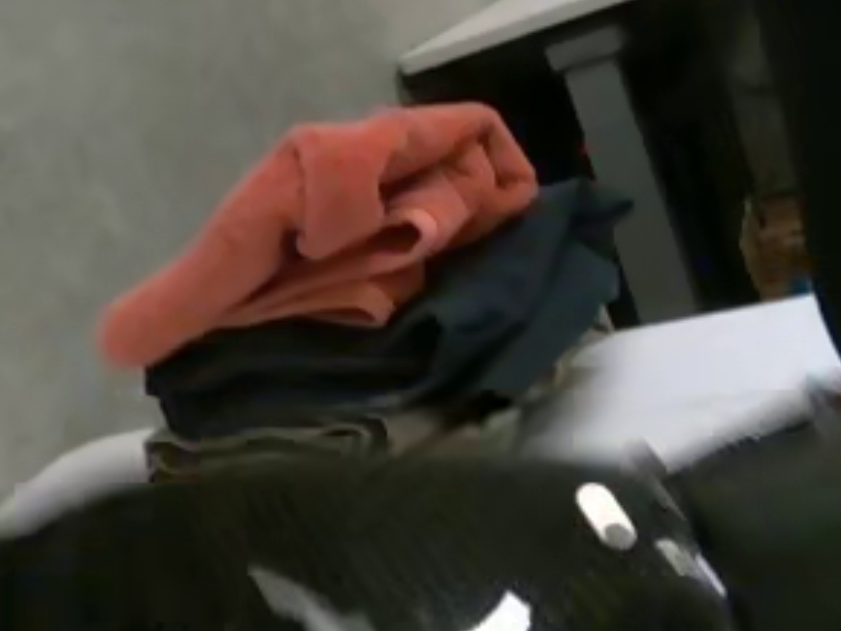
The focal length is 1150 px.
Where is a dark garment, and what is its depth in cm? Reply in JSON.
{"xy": [516, 295], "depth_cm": 58.9}
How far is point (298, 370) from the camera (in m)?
0.598
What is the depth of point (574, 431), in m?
0.628
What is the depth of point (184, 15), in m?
1.293
